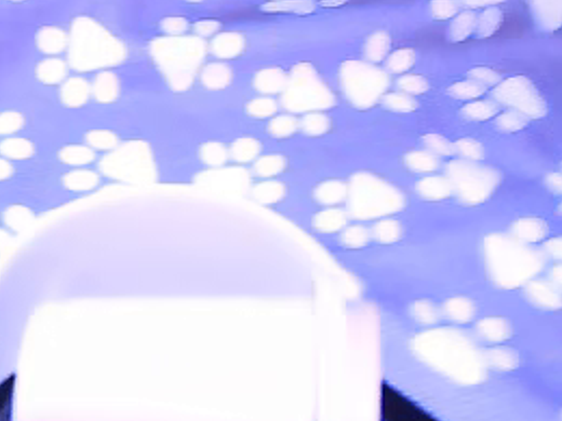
Input: What distance separates point x=27, y=42 from the camera?
Output: 0.331 m
Input: Which is the closer of the two, point x=340, y=184 or the white capsule near x=195, y=419?
Output: The white capsule near x=195, y=419
Input: Which object has the greater depth, the coffee cup near x=94, y=242 or point x=325, y=145?
Output: Point x=325, y=145
